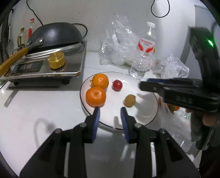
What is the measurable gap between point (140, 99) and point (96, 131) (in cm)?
15.7

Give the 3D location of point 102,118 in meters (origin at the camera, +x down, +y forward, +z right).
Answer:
(0.054, 0.145, -0.013)

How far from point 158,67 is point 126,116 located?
0.365 metres

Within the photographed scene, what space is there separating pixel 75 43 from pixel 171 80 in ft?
1.116

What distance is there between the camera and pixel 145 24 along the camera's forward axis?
0.448m

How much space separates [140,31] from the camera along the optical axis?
486 millimetres

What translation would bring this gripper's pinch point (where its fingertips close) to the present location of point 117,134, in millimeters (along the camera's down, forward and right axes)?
(46, 2, 16)

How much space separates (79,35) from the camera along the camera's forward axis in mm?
318

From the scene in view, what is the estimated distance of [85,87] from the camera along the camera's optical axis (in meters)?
0.177

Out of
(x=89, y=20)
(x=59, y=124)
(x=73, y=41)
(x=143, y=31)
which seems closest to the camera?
(x=59, y=124)

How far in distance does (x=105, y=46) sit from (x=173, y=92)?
30.8 centimetres

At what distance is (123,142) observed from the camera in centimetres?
12.0

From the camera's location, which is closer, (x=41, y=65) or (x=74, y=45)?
(x=41, y=65)

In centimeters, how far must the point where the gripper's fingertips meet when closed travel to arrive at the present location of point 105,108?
3.9

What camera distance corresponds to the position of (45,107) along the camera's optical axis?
14.4cm

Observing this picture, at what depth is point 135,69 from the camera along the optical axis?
29.2 centimetres

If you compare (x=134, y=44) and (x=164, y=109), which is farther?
(x=134, y=44)

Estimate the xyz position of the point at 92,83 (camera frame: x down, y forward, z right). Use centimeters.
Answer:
(-1.1, 17.9, -3.6)

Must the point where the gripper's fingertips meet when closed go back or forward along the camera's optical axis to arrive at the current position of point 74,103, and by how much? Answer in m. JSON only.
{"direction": "forward", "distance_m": 0.042}

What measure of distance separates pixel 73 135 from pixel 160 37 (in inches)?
31.93

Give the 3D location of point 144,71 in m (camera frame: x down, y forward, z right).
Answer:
(-0.065, 0.296, 0.132)

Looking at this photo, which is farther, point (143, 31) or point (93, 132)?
point (143, 31)

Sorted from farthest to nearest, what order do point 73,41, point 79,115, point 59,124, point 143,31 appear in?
point 73,41, point 143,31, point 79,115, point 59,124

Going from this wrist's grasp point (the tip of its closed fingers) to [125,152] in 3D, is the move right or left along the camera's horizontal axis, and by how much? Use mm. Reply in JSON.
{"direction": "right", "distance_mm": 26}

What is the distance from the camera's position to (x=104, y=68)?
1.114ft

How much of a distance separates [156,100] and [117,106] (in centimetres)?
9.3

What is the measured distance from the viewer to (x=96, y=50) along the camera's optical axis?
0.542 metres
